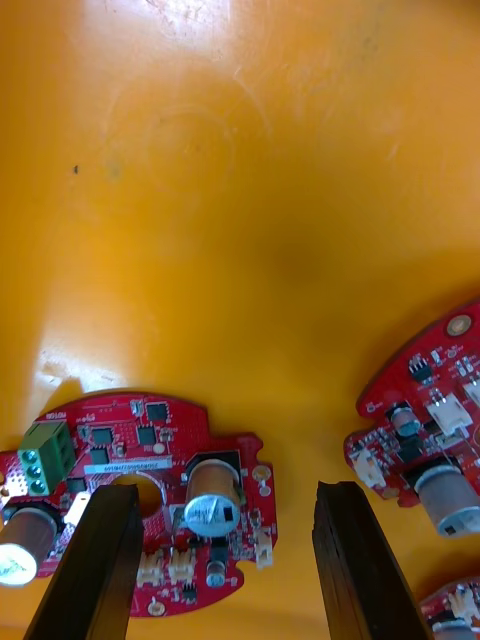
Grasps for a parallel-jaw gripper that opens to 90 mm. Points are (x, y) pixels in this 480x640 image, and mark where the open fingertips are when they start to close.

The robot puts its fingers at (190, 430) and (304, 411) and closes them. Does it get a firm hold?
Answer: No

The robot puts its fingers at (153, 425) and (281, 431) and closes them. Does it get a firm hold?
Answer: No

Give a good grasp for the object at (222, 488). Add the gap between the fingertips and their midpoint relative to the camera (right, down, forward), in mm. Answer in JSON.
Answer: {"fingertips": [[152, 479], [274, 487]], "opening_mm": 38, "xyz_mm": [-5, 54, 122]}

